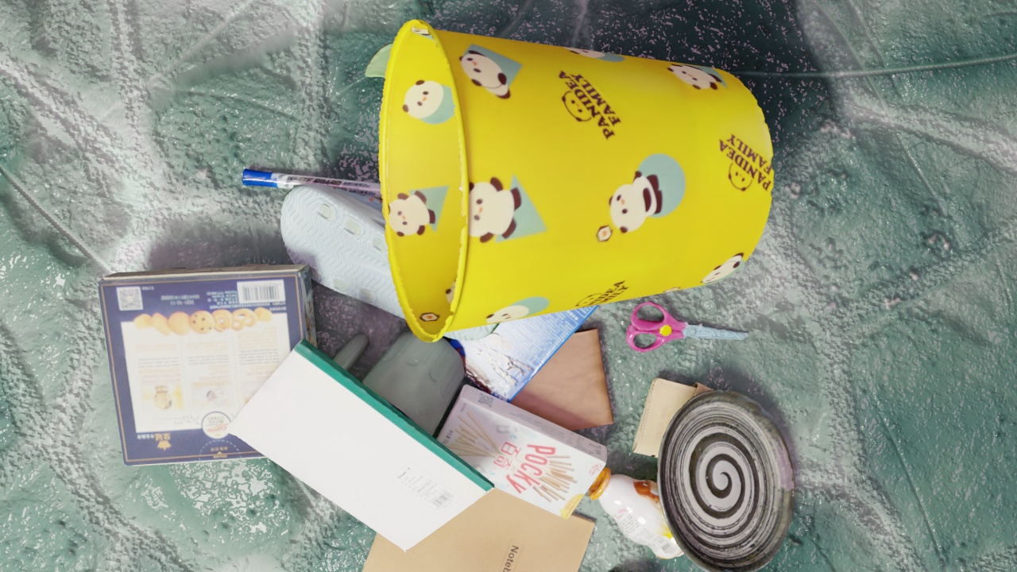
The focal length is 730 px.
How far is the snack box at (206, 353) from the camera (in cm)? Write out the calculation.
Edge pixels: (105, 340), (316, 340)
Physical size across the view ≈ 20.0 cm
Size in the image = 316 - 105 = 211 px
Distance = focal length × physical size / size in the image = 730 × 20.0 / 211 = 69.2 cm
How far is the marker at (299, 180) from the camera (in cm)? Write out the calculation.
Edge pixels: (242, 177), (380, 189)
Physical size across the view ≈ 13.9 cm
Size in the image = √((380 - 242)² + (189 - 177)²) = 139 px
Distance = focal length × physical size / size in the image = 730 × 13.9 / 139 = 73.0 cm
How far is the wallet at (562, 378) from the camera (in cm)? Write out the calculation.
Edge pixels: (577, 332), (576, 430)
Physical size across the view ≈ 10.1 cm
Size in the image = √((577 - 576)² + (430 - 332)²) = 98 px
Distance = focal length × physical size / size in the image = 730 × 10.1 / 98 = 75.2 cm
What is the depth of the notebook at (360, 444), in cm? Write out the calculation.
Edge pixels: (262, 385), (446, 524)
Physical size across the view ≈ 20.6 cm
Size in the image = √((446 - 262)² + (524 - 385)²) = 231 px
Distance = focal length × physical size / size in the image = 730 × 20.6 / 231 = 65.1 cm
